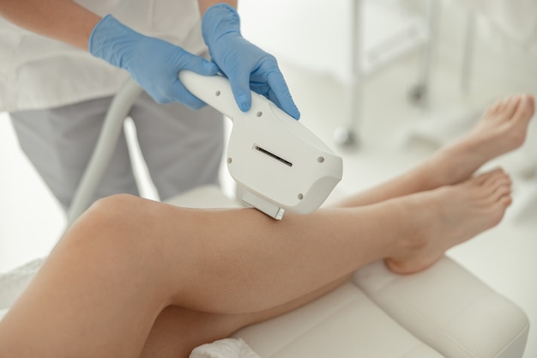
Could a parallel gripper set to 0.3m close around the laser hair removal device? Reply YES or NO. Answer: YES
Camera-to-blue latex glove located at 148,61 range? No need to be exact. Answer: 1.4m
